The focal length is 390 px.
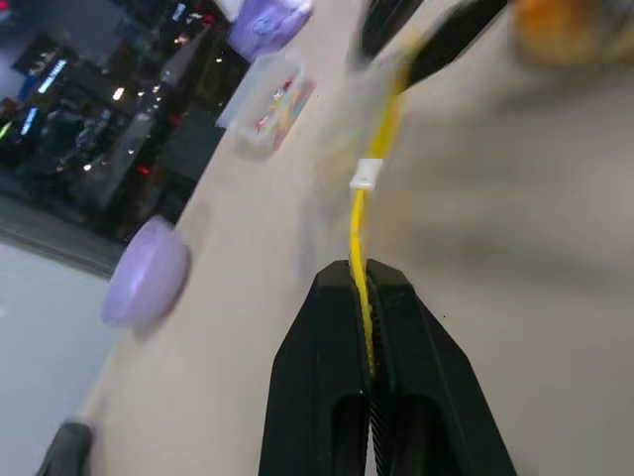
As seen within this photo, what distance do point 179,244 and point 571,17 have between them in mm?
382

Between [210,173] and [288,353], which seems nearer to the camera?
[288,353]

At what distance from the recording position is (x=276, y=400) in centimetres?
6.1

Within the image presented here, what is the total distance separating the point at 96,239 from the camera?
2.190ft

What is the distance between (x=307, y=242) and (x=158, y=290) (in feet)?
0.637

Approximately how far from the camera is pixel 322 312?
7.1cm

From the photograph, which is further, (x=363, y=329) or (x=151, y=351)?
(x=151, y=351)

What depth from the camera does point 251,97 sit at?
1.558ft

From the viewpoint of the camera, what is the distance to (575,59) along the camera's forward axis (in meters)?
0.180

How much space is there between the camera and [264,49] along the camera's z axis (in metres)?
0.555

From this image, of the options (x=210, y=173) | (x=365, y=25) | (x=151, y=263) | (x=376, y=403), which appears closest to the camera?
(x=376, y=403)

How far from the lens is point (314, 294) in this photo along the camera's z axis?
0.078 m

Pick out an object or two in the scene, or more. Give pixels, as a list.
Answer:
- bag (371, 178)

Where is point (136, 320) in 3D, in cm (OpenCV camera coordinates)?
(-19.4, 8.4, 41.0)

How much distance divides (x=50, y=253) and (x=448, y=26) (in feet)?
2.220

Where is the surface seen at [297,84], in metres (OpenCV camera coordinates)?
(-0.023, -0.168, 0.417)

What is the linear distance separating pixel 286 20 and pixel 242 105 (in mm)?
153

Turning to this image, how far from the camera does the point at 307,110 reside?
0.402 m
